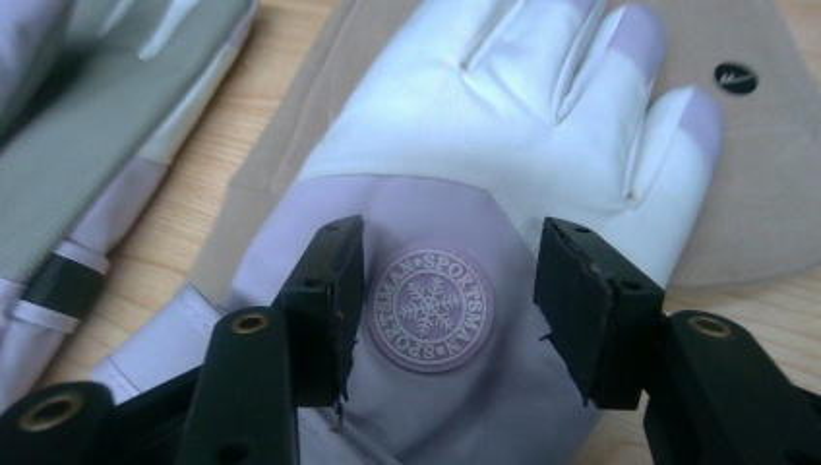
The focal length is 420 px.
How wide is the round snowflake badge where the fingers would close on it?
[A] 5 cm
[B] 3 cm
[B]
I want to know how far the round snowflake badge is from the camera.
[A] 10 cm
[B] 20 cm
[A]
